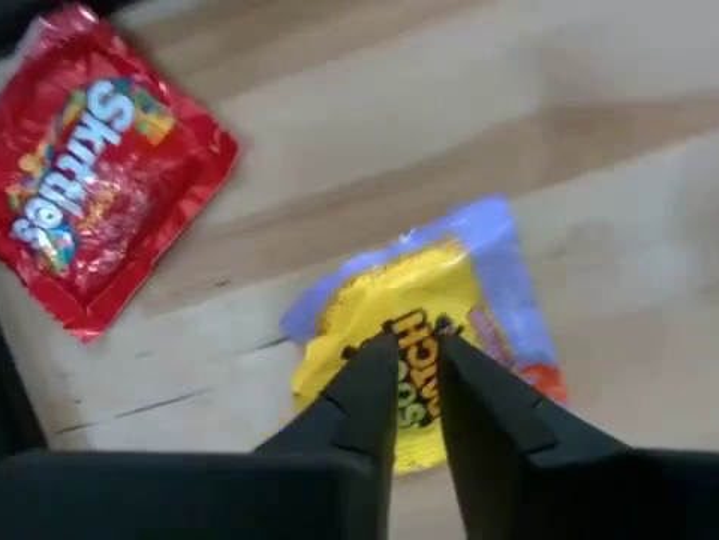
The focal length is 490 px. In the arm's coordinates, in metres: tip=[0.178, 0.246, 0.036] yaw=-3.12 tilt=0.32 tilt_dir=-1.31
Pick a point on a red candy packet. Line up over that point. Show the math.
Red candy packet: pixel (74, 165)
Going straight down, the gripper lands at: (421, 337)
Error right in the image ≈ -0.105 m
Error up in the image ≈ 0.051 m
Image right, in the arm's axes = (cos(yaw), sin(yaw)) = (cos(-3.12), sin(-3.12)) = (-1.000, -0.022)
Image up, in the arm's axes = (-sin(yaw), cos(yaw)) = (0.022, -1.000)
Move = error right · image right + error up · image up = -0.105 · (-1.000, -0.022) + 0.051 · (0.022, -1.000) = (0.106, -0.049) m
Target = tip + move = (0.178, 0.246) + (0.106, -0.049) = (0.284, 0.197) m
Distance to move = √(0.106² + (-0.049)²) = 0.117 m
Lined up before moving (within 0.02 m)? 0.117 ≥ 0.02, so no
